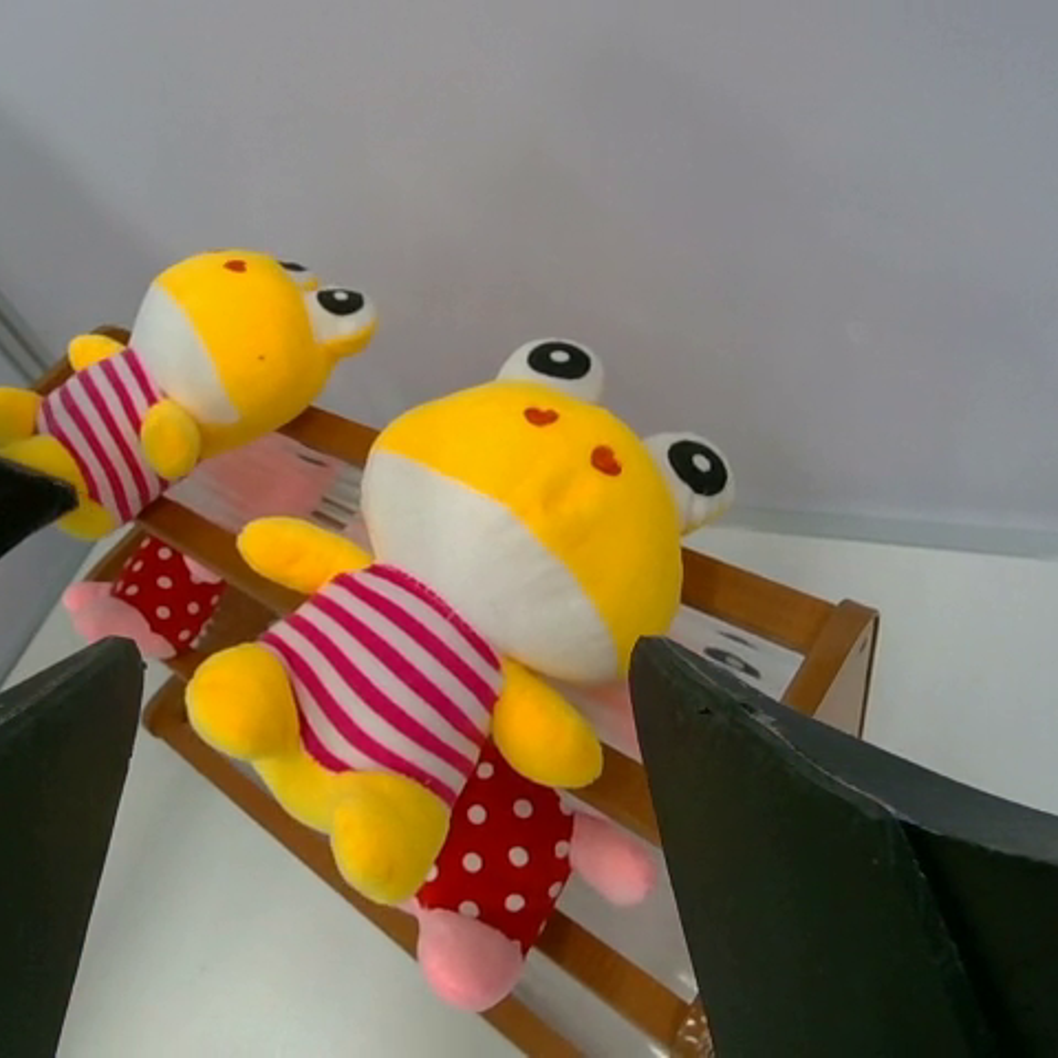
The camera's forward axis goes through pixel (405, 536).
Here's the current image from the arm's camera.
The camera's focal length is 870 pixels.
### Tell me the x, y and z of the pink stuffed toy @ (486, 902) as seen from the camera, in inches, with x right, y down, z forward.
[1.3, 6.0, 14.2]

